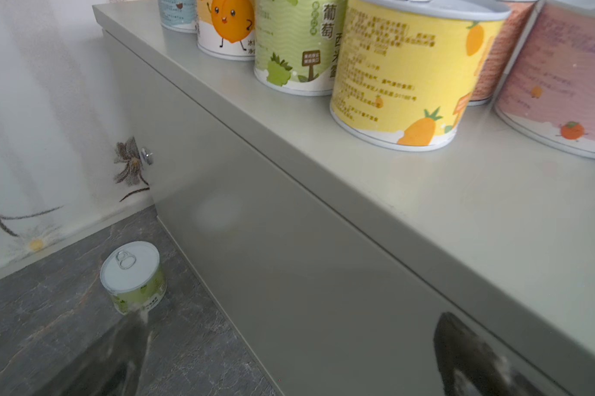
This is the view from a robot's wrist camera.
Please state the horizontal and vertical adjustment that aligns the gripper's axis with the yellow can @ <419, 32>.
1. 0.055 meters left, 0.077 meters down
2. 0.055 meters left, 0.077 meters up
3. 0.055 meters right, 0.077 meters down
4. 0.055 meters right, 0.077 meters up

4

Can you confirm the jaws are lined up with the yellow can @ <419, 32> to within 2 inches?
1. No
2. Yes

1

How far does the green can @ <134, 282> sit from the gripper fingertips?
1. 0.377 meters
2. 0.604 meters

1

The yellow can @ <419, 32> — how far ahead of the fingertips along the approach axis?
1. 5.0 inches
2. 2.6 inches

2

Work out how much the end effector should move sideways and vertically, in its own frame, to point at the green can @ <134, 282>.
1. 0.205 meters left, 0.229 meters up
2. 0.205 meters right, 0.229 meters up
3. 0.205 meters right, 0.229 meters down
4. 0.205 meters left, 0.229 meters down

4

